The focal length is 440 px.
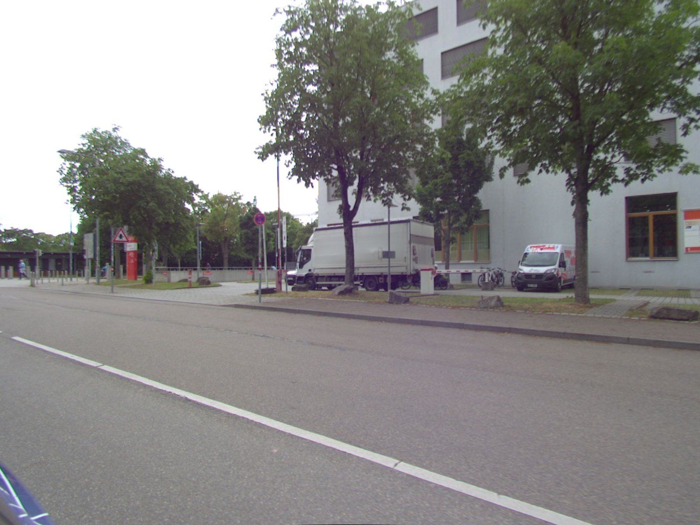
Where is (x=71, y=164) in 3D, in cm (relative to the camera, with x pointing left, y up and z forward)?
(2021, 693, 3176)

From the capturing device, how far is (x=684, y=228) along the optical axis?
73.2 feet

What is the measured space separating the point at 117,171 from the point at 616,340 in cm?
2637

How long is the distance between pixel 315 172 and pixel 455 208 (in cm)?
1212

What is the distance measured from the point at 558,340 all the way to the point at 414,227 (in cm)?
1359

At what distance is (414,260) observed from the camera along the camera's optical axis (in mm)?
20935

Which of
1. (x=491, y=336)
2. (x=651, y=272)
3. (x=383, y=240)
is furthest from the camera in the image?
(x=651, y=272)

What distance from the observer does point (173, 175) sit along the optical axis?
88.1 feet

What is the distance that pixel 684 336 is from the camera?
729cm

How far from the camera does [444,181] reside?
83.7 feet

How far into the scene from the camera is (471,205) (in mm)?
26543

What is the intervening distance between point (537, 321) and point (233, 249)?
71415mm

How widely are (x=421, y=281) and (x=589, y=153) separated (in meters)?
11.6

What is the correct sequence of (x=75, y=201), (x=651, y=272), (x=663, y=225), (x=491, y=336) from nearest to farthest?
(x=491, y=336)
(x=651, y=272)
(x=663, y=225)
(x=75, y=201)

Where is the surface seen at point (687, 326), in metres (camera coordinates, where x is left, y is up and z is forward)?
(-6.47, -1.19, 8.36)

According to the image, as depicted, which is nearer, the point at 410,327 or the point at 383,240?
the point at 410,327

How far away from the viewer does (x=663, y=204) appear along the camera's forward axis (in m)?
27.1

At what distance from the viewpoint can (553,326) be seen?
866 cm

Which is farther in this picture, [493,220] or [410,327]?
[493,220]

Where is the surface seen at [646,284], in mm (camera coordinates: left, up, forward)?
(-15881, -1148, 23322)

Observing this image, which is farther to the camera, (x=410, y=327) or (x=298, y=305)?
(x=298, y=305)

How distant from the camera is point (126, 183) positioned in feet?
79.1

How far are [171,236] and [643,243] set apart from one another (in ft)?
138
